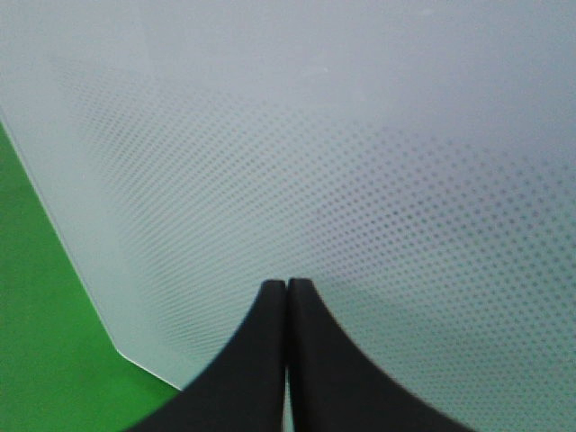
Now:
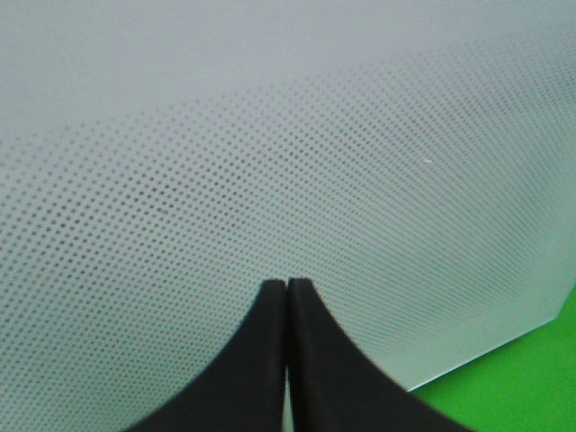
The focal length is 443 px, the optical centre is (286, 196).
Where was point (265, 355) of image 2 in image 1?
on the gripper
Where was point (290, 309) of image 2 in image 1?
on the gripper
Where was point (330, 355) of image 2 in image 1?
on the gripper
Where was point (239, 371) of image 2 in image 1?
on the gripper
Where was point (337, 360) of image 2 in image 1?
on the gripper
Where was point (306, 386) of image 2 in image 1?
on the gripper
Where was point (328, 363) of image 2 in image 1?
on the gripper
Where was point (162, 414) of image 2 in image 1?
on the gripper
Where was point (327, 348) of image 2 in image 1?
on the gripper
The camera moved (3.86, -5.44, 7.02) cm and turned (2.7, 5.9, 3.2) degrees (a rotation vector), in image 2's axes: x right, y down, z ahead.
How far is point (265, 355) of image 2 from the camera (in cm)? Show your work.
Match in image 1: it moves with the camera, so can't triangulate
Estimated depth ≈ 8.1 cm
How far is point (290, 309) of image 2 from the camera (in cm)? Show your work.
Match in image 1: it moves with the camera, so can't triangulate
Estimated depth ≈ 10.0 cm
